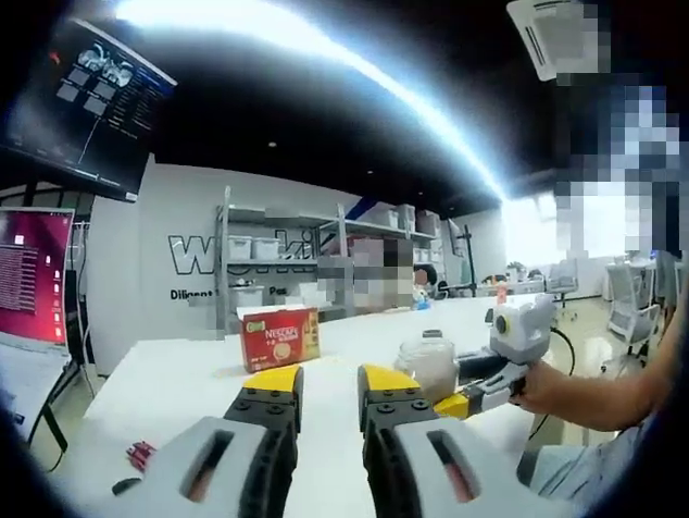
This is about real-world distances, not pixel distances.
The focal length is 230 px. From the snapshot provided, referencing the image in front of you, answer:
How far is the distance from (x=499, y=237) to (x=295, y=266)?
14.866ft

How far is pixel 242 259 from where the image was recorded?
7.089ft

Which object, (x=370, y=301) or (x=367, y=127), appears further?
(x=367, y=127)

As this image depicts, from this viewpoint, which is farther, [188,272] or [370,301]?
[188,272]

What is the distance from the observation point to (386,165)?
3.345 metres

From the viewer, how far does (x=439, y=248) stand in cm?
491.2

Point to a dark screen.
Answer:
(90,90)

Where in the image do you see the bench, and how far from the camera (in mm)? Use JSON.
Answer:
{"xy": [161, 390], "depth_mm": 346}

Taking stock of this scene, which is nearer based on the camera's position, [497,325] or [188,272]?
[497,325]

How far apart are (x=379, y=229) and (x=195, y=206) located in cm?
272.1

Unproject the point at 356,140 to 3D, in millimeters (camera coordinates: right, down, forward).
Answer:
(168, -1519, 2678)

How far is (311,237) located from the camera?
339.8 cm

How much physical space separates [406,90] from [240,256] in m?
2.285

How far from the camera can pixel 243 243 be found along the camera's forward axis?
7.250 feet

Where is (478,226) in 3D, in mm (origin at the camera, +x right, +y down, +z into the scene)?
(3308, -795, 4912)

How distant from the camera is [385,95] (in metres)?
1.909

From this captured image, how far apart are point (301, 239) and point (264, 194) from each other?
2.806ft

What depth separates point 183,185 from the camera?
223.6 centimetres

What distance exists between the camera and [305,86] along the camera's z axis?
66.71 inches
